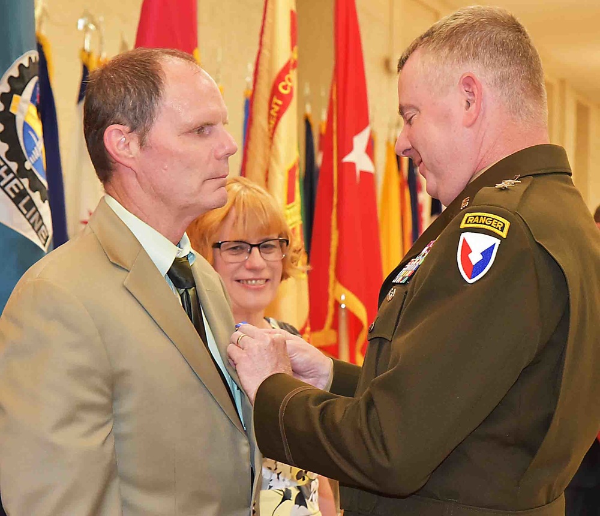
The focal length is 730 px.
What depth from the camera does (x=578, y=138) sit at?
10258 mm

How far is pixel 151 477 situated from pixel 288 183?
7.21 ft

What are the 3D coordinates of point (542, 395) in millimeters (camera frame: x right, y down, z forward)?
(429, 243, 1289)

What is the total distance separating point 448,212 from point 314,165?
3.10 meters

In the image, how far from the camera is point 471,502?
1303mm

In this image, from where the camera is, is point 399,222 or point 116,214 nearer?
point 116,214

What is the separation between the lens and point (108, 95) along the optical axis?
5.05ft

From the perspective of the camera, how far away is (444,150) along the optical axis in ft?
4.73

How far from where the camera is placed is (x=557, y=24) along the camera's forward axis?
24.1ft

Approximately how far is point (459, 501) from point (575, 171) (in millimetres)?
9631

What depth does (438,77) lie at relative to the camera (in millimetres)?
1415

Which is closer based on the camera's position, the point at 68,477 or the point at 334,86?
the point at 68,477

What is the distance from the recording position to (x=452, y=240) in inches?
49.1

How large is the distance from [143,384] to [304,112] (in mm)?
3773

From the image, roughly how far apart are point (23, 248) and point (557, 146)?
1.45 m

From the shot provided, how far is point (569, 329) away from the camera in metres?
1.24

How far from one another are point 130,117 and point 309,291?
2.75 m

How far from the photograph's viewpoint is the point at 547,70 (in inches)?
349

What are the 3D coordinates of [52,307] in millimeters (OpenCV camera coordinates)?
(-442, 88, 1301)

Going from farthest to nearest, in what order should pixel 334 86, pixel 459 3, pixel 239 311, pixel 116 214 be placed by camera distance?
1. pixel 459 3
2. pixel 334 86
3. pixel 239 311
4. pixel 116 214

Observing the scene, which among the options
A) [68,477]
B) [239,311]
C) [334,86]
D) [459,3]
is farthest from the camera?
[459,3]

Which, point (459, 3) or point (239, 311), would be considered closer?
point (239, 311)

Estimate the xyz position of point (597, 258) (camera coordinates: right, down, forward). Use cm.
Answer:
(55, 0, 136)
